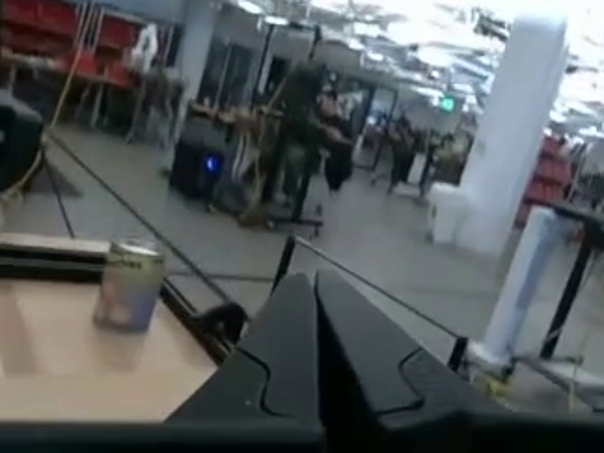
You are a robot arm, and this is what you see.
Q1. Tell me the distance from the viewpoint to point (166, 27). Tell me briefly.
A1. About 4.99 meters from the camera.

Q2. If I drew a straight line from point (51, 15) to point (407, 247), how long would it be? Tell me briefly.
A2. Best guess: 3.57 meters.

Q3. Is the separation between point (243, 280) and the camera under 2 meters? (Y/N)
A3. N

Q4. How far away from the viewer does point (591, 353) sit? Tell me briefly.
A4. 3.94 meters or so.

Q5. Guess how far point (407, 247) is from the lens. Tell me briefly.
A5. It's roughly 5.35 meters from the lens.

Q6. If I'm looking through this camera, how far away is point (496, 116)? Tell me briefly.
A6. 4.87 meters, roughly.

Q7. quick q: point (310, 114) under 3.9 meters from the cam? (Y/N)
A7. N

